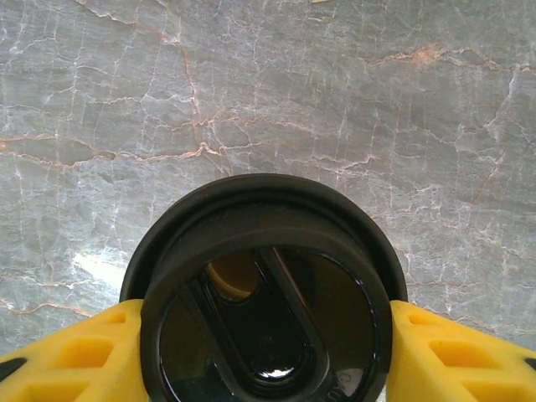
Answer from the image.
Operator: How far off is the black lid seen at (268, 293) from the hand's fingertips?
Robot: Distance is 0.3 inches.
